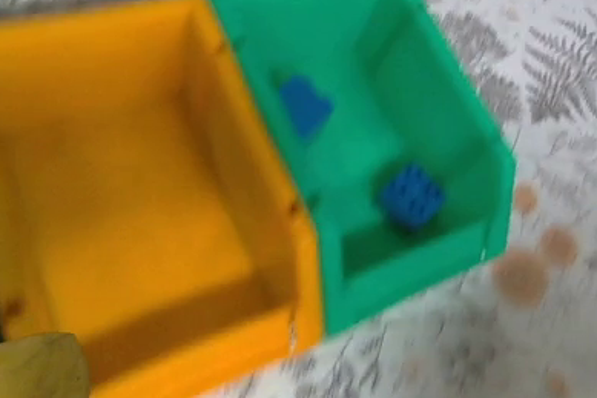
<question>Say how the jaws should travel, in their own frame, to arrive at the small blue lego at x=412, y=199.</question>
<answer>0.022m to the right, 0.115m down and 0.233m forward</answer>
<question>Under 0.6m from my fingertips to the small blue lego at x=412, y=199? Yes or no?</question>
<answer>yes</answer>
